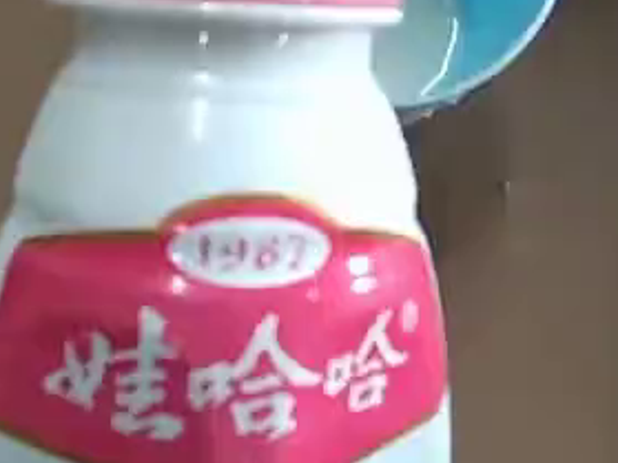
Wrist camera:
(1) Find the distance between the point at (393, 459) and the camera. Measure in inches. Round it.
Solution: Approximately 4 inches.
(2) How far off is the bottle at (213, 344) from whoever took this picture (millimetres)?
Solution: Approximately 76 millimetres.
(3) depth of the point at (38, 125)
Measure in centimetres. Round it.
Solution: Approximately 9 centimetres.
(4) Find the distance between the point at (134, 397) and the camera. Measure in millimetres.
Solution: Approximately 77 millimetres.
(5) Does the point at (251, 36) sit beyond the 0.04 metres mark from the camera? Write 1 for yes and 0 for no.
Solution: 1
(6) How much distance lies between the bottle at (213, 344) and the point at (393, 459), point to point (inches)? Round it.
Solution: Approximately 1 inch.
